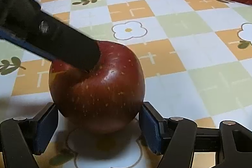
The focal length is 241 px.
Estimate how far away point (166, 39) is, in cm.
24.9
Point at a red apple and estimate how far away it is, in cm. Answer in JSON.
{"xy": [97, 87], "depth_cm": 12.0}
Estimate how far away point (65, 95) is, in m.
0.125
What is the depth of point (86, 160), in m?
0.151
